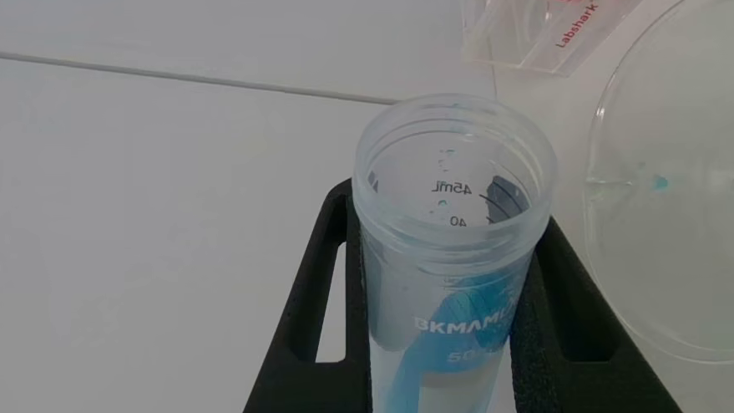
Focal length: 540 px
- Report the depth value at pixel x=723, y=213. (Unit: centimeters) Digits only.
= 23.5
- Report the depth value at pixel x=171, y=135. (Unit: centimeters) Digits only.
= 39.5
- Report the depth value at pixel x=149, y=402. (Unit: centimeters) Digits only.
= 32.0
